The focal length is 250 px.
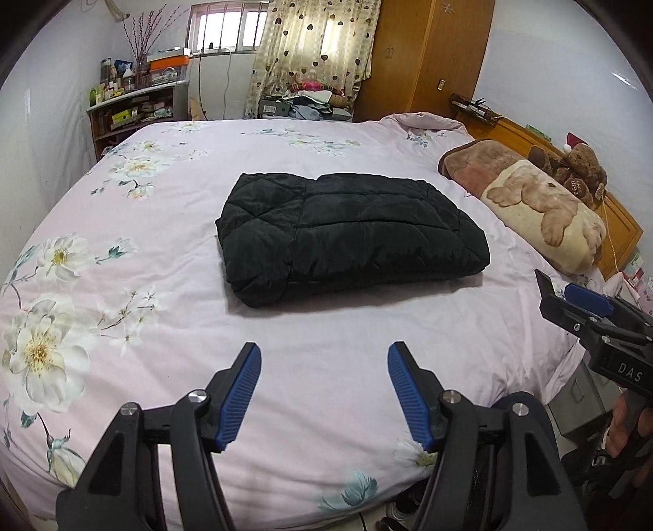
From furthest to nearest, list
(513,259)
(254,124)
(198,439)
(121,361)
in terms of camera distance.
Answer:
(254,124), (513,259), (121,361), (198,439)

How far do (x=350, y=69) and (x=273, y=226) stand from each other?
1987 millimetres

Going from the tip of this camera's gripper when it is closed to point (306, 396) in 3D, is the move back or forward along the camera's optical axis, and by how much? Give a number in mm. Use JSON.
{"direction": "forward", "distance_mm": 124}

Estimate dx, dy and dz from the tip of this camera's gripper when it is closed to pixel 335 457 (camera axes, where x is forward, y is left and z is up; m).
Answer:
(0.082, -0.014, -0.147)

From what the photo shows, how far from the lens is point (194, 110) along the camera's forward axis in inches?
54.95

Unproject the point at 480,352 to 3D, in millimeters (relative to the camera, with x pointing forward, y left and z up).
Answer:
(325, -247, -112)

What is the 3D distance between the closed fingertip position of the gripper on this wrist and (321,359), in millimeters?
170

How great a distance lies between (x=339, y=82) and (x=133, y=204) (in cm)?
192.4

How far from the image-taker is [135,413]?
0.058m

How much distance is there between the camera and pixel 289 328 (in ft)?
1.026

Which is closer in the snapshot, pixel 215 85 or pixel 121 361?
pixel 121 361

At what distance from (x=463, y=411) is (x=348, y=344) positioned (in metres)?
0.250

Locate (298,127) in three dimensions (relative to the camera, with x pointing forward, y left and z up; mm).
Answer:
(994, 112, 702)

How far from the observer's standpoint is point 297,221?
13.23 inches

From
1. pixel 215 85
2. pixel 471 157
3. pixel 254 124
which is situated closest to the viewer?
pixel 471 157

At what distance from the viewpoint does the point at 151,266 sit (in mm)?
334

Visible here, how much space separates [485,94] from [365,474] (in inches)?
78.49

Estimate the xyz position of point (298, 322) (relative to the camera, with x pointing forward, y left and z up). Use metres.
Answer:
(0.321, 0.030, -0.053)

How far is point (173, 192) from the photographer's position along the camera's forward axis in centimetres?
47.5

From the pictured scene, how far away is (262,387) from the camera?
25.1 cm

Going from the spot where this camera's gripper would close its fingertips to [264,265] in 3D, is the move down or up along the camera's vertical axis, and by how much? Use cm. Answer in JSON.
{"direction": "up", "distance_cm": 5.4}

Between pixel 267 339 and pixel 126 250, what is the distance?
0.303 m

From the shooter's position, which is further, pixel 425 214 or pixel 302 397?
pixel 425 214

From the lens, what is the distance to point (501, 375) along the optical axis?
11.63 inches

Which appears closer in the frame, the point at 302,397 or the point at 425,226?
the point at 302,397

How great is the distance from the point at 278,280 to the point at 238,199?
0.538 feet

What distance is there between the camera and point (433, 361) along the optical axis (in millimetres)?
309
